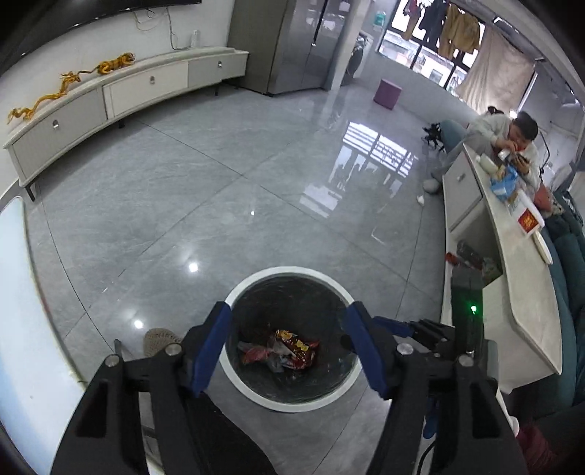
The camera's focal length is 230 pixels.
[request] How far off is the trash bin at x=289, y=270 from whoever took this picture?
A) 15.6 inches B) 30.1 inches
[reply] A) 15.6 inches
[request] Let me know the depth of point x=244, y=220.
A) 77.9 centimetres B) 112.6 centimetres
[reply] A) 77.9 centimetres
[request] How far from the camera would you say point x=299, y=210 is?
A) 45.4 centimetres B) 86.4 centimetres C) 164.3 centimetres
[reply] B) 86.4 centimetres
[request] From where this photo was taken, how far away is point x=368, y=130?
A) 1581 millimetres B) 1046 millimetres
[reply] A) 1581 millimetres
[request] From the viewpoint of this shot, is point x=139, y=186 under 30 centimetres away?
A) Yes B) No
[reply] B) No
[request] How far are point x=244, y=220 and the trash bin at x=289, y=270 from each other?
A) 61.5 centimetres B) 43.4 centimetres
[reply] B) 43.4 centimetres
